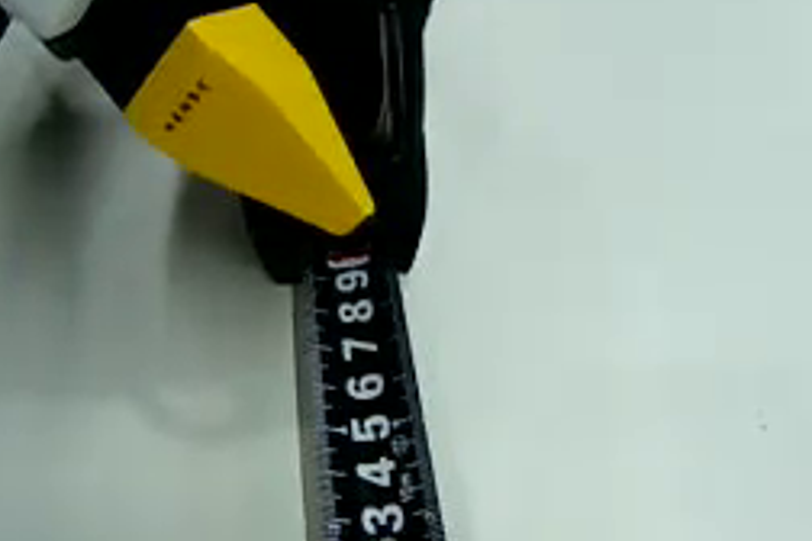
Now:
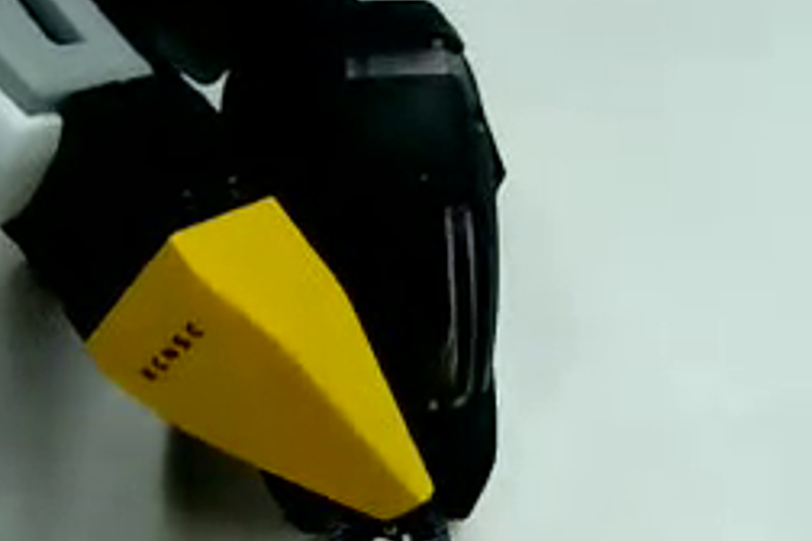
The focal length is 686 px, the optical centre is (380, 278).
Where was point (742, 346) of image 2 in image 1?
[674, 163]
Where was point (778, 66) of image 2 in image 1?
out of view
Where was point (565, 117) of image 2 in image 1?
out of view
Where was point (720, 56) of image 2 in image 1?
out of view
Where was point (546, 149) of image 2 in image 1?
[503, 11]
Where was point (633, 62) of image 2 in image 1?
out of view
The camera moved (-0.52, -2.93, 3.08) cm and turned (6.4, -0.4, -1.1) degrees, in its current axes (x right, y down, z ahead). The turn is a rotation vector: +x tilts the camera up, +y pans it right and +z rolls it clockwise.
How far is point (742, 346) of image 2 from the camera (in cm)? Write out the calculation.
Same point in image 1: (674, 163)
Lens distortion: too large to triangulate
Estimated depth ≈ 16.3 cm
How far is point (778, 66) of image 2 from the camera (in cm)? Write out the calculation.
Same point in image 1: out of view, so can't triangulate
Estimated depth ≈ 26.5 cm
